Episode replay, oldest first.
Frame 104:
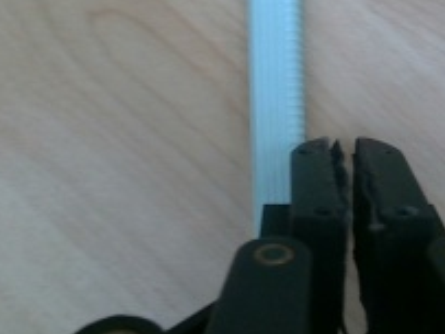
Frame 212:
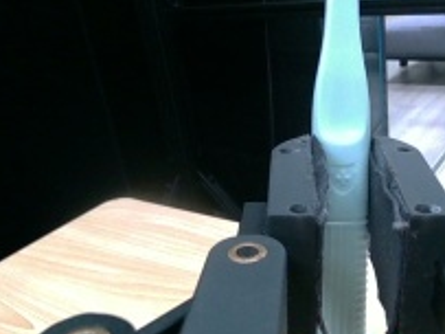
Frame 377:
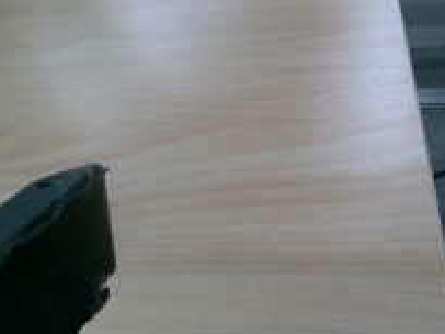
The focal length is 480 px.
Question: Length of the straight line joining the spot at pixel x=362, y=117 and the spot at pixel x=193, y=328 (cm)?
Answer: 12.0

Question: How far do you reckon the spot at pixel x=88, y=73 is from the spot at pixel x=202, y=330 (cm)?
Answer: 19.0

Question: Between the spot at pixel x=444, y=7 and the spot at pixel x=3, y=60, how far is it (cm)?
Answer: 180.7

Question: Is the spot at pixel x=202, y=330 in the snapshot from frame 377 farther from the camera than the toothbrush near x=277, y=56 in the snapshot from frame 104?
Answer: Yes

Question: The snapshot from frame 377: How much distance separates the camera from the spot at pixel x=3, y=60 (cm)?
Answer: 32.3

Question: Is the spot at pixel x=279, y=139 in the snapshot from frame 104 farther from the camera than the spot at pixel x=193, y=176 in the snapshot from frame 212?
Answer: No

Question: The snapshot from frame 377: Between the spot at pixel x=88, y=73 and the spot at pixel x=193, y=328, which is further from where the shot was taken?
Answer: spot at pixel x=88, y=73

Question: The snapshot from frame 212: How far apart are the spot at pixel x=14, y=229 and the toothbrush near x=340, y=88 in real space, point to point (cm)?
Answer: 115.2

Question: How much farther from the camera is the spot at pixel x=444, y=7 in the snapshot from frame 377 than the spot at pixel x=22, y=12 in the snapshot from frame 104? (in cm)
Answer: 160.3

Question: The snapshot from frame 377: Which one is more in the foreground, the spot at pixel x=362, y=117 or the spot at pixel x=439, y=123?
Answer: spot at pixel x=362, y=117

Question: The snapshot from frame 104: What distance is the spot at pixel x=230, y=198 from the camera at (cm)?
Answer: 11.5

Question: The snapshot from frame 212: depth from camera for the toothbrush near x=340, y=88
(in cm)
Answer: 9.0

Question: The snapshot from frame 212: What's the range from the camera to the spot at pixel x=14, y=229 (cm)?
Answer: 113.2

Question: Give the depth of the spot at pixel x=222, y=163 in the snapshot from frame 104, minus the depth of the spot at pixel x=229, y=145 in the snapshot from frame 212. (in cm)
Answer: -131.4

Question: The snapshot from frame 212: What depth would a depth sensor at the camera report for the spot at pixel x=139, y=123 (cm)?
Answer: 131.8

